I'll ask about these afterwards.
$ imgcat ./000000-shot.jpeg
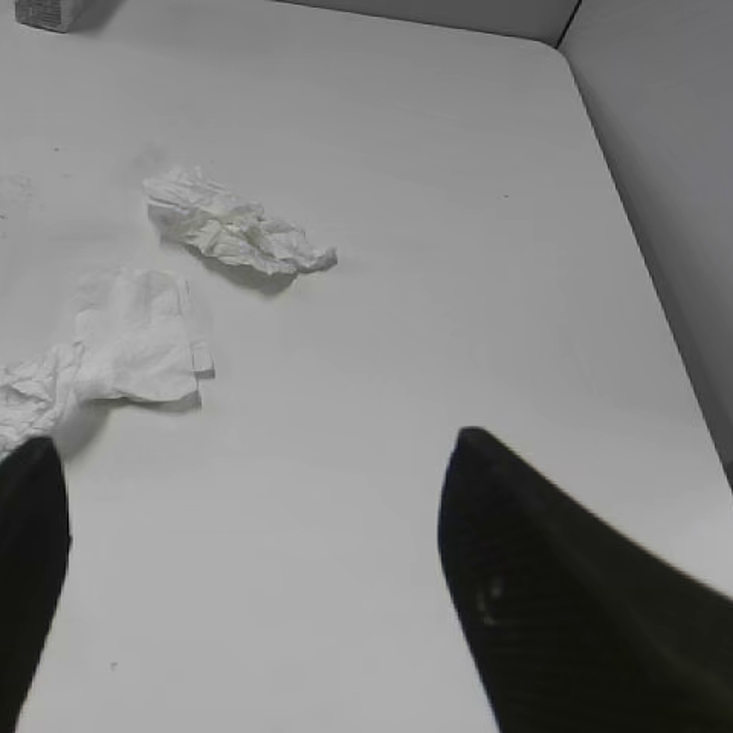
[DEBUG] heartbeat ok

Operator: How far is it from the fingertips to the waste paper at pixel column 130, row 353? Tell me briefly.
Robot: My estimate: 0.267 meters.
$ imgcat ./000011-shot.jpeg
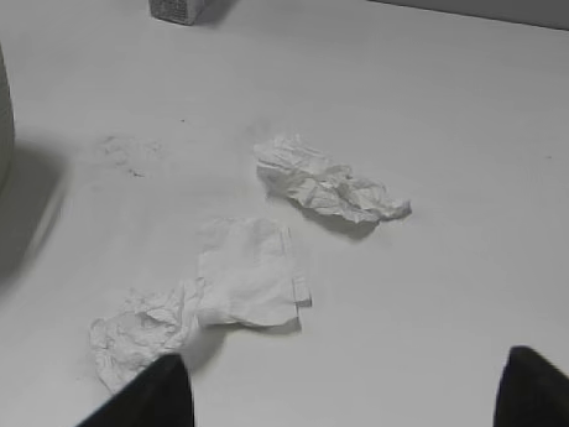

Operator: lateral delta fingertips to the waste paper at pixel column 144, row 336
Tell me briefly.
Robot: 0.111 meters to the left, more or less.
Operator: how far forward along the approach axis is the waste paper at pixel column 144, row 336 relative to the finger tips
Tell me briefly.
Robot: 0.199 meters from the fingertips.
